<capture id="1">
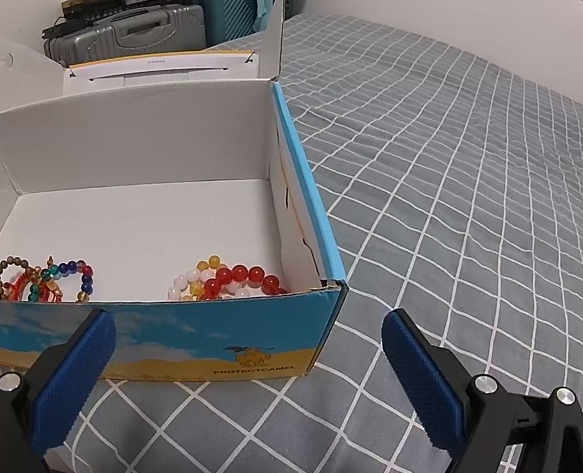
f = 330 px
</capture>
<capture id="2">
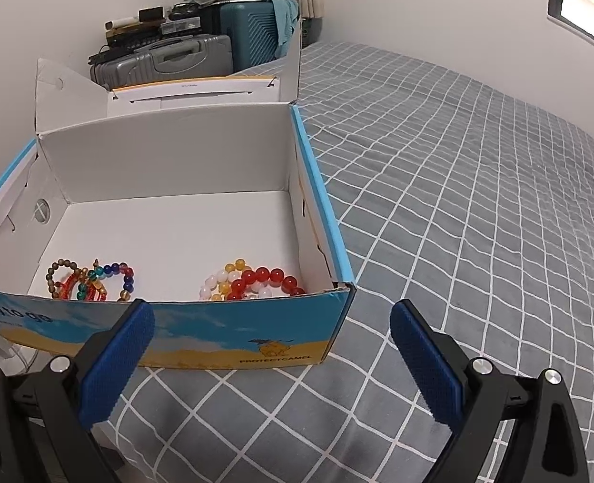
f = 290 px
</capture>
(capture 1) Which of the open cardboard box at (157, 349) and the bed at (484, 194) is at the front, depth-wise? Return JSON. {"result": "open cardboard box"}
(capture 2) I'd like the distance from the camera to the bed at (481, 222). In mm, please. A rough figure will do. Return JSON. {"result_mm": 359}
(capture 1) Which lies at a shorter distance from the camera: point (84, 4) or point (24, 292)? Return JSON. {"result": "point (24, 292)"}
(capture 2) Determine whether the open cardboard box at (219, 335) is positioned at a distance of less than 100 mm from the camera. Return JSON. {"result": false}
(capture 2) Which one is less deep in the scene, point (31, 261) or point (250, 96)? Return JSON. {"result": "point (31, 261)"}
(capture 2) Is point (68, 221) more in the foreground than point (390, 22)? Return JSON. {"result": true}
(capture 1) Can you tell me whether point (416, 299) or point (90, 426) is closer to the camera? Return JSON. {"result": "point (90, 426)"}
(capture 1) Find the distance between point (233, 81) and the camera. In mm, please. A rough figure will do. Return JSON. {"result_mm": 278}
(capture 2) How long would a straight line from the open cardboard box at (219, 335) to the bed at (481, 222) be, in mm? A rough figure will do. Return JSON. {"result_mm": 375}
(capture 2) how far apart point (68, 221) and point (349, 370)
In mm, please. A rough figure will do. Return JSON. {"result_mm": 382}
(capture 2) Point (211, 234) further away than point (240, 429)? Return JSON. {"result": true}
